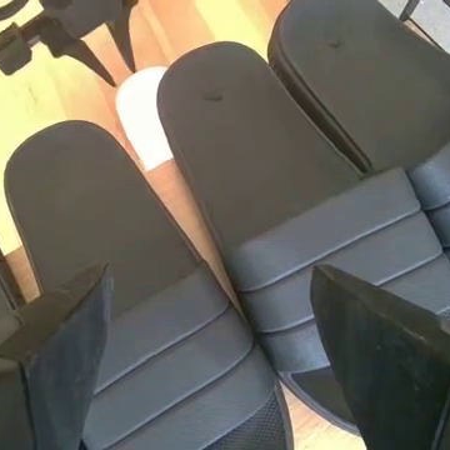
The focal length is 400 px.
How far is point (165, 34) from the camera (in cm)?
46.3
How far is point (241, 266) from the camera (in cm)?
18.6
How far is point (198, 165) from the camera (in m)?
0.227
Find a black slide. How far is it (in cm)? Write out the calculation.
Location: (298, 214)
Edges: (223, 263), (404, 174)
Apparent size = sqrt((404 - 223)^2 + (263 - 174)^2) = 202 px
Real size: about 8.9 cm
Depth = focal length * real size / apparent size = 400 * 8.9 / 202 = 17.6 cm
